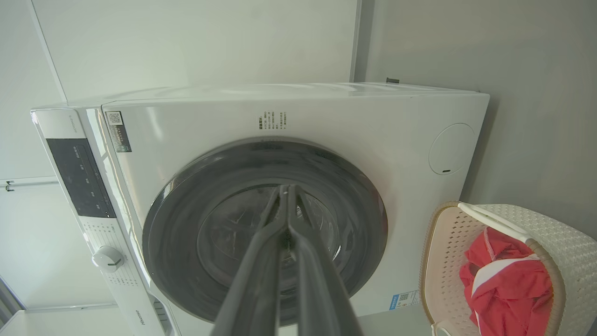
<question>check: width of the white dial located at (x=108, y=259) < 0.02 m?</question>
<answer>no</answer>
